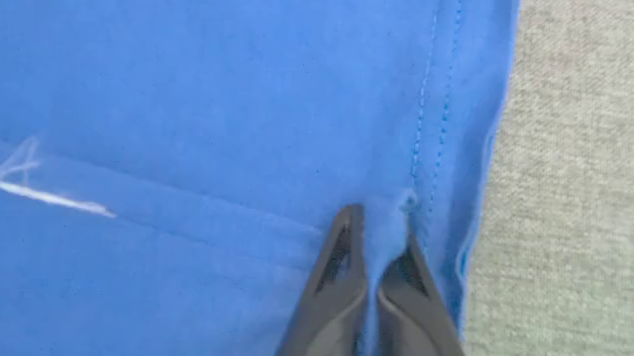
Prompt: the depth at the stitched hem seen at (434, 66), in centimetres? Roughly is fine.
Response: Roughly 10 cm.

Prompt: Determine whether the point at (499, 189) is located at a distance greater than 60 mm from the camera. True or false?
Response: True

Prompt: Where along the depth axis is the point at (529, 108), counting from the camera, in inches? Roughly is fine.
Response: About 4 in from the camera.

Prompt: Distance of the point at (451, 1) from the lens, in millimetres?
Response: Roughly 109 mm from the viewpoint.

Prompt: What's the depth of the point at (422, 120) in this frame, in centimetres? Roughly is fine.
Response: Close to 10 cm.

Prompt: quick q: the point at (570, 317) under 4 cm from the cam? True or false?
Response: False

